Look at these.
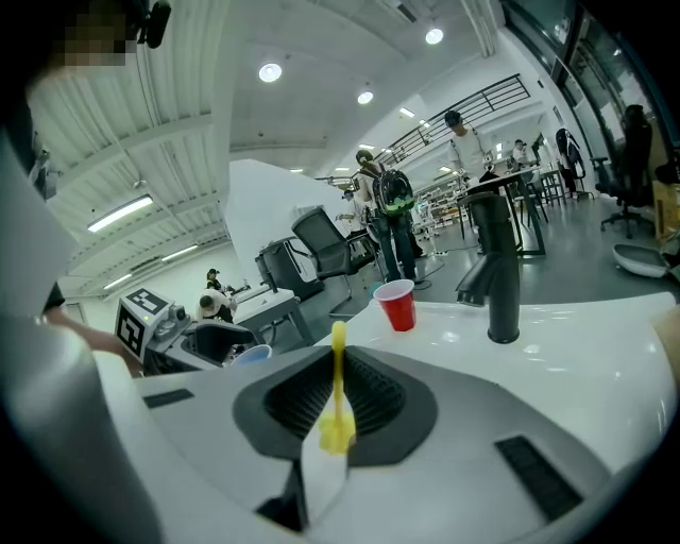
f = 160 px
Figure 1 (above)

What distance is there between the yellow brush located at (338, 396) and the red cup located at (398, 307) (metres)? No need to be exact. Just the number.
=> 0.2
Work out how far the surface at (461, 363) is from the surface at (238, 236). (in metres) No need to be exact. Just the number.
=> 3.3
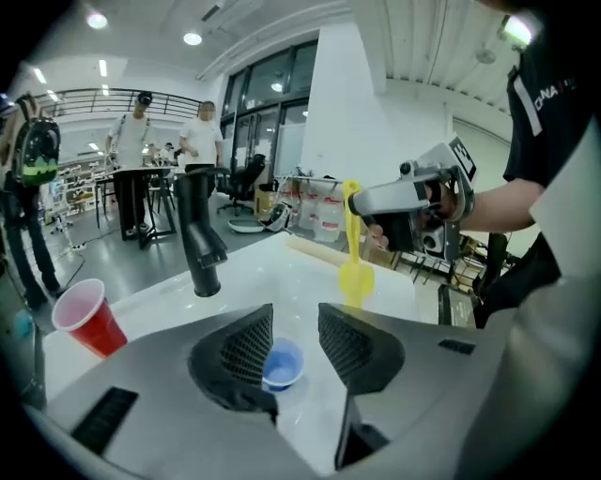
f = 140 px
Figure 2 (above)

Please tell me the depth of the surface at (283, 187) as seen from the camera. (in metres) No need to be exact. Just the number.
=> 2.1
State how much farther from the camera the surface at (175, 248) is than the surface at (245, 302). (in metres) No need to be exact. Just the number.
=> 0.9
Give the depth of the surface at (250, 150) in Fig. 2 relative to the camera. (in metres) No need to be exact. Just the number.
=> 3.4
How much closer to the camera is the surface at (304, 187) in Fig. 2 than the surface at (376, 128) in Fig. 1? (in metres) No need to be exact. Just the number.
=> 3.0
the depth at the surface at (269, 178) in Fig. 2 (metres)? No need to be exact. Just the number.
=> 3.3
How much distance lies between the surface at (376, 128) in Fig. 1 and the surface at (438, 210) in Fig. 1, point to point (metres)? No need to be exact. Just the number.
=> 4.4
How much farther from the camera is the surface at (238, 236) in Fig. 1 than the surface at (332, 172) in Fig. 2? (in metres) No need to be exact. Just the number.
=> 0.4
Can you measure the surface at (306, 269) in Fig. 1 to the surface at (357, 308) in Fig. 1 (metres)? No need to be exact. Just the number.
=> 1.3
